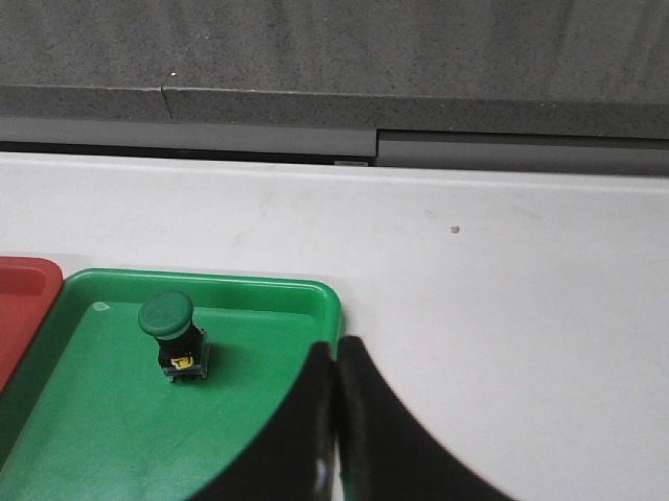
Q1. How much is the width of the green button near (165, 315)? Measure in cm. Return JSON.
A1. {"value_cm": 3.6}

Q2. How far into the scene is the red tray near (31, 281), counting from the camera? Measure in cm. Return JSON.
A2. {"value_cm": 47.0}

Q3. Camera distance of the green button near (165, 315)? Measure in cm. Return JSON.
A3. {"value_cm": 36.5}

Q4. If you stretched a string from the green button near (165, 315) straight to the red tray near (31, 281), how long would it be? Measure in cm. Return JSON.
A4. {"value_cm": 18.6}

